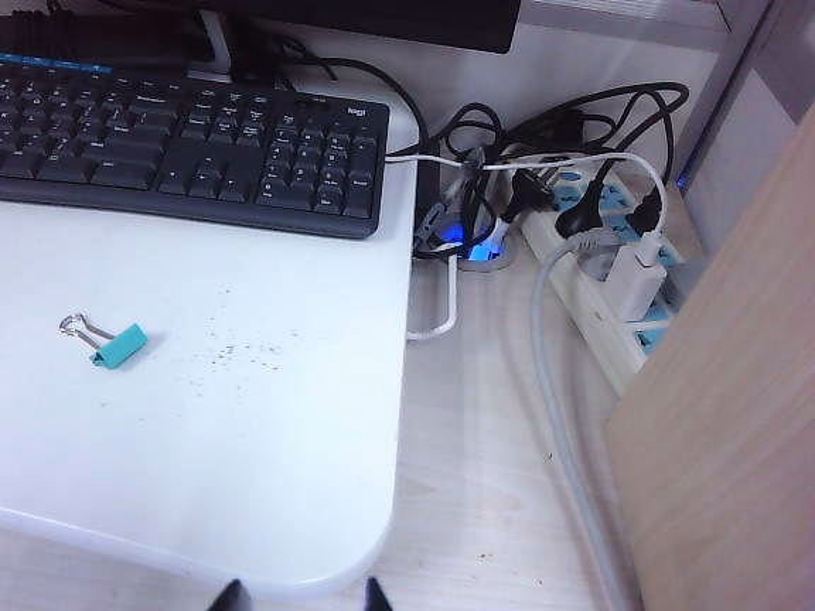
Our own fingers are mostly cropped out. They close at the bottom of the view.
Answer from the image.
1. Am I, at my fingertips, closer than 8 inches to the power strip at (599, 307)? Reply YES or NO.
NO
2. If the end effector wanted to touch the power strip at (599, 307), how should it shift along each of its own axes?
right by 6.4 inches, down by 5.4 inches, forward by 13.2 inches
